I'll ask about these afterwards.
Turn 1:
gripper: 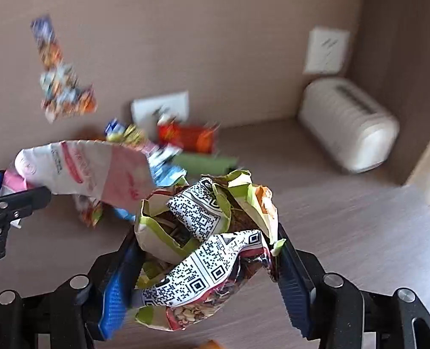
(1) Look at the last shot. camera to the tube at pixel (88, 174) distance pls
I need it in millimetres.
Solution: 170
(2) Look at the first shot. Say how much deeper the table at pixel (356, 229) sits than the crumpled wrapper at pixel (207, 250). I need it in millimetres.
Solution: 235
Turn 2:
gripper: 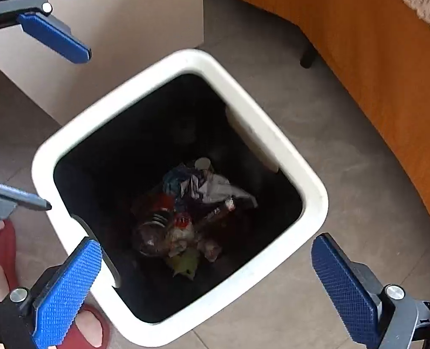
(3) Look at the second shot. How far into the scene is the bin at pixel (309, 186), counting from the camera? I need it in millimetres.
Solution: 214
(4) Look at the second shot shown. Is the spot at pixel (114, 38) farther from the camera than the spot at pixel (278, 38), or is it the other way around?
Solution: spot at pixel (278, 38)
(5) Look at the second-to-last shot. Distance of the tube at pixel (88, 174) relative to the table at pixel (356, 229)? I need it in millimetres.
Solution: 338
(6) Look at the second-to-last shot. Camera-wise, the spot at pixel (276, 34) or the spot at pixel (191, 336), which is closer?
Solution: spot at pixel (191, 336)
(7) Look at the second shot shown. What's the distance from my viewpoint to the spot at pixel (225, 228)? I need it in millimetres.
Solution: 432
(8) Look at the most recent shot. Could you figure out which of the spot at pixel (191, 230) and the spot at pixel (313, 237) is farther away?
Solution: spot at pixel (313, 237)
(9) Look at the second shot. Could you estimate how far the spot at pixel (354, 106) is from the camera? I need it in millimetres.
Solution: 579
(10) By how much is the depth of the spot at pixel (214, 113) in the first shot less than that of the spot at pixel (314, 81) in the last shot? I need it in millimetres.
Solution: 148
